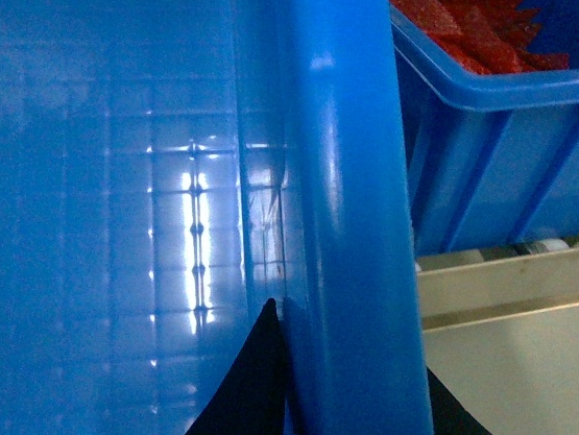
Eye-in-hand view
<question>is pixel [516, 223] behind pixel [0, 208] depth-wise</question>
<answer>yep</answer>
<question>Could you estimate how far pixel [345, 414] is from the camera (mm)? No need to be exact. Reply in plain English.</question>
<answer>About 61 mm.</answer>
<question>Which is at a greater distance from the camera, pixel [511, 26] or pixel [153, 230]? Reply in plain English.</question>
<answer>Pixel [511, 26] is further away.</answer>
<question>How far from the camera would you say pixel [346, 290] is (mm)? No need to be exact. Reply in plain English.</question>
<answer>Somewhere near 62 mm.</answer>
